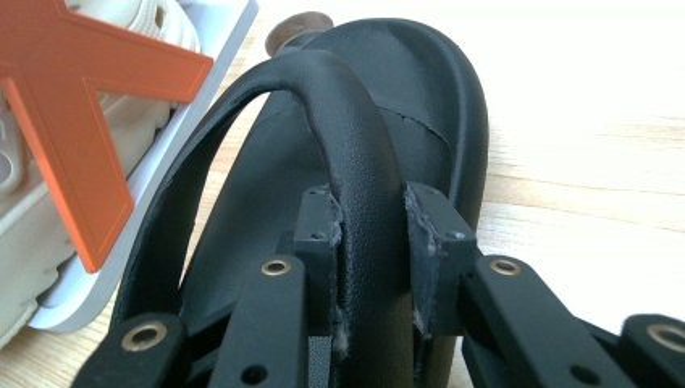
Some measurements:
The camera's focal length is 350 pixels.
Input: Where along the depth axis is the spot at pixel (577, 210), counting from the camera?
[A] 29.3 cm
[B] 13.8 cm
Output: B
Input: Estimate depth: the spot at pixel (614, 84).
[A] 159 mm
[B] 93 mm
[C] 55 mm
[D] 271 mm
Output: A
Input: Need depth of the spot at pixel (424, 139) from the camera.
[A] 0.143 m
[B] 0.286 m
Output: A
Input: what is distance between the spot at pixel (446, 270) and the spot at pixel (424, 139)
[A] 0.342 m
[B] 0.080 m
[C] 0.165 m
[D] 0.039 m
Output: B
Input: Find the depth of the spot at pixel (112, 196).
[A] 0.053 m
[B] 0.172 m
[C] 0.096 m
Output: B
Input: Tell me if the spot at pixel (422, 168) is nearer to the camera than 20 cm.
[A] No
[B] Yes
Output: B
